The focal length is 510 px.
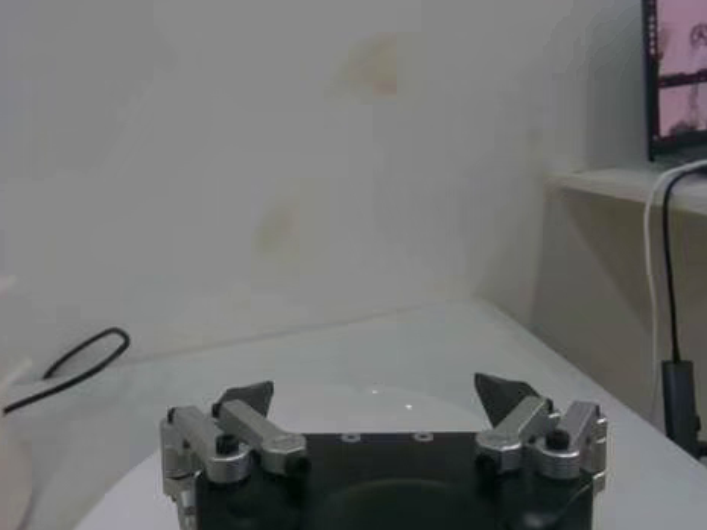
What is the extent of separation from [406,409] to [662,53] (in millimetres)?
525

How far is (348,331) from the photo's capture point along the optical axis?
65.6cm

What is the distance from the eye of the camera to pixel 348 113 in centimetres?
61.9

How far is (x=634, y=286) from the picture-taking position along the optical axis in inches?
30.40

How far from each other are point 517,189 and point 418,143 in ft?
0.518

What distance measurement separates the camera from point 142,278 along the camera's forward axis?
61.7 centimetres

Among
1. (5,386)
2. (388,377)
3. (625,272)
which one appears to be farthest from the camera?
(625,272)

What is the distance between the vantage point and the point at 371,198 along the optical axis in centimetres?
65.3

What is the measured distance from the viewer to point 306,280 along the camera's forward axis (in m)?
0.662

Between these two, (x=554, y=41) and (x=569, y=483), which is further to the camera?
(x=554, y=41)

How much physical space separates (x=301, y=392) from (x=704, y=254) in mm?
628

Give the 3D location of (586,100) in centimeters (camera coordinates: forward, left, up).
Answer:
(68.4, -31.7, 22.3)

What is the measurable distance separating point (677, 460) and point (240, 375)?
1.385ft

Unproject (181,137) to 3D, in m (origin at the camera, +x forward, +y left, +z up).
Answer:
(0.585, 0.200, 0.148)

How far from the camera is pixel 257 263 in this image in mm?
643

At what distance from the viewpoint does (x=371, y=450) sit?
156mm

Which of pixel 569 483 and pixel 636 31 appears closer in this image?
pixel 569 483

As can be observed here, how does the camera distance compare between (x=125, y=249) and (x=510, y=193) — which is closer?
(x=125, y=249)

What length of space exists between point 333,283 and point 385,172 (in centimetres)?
16.0

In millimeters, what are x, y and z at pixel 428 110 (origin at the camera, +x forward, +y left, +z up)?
(640, -94, 196)

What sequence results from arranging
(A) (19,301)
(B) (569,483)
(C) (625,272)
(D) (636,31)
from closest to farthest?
(B) (569,483), (A) (19,301), (D) (636,31), (C) (625,272)

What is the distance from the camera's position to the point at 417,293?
2.299ft

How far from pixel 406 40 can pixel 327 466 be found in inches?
22.65
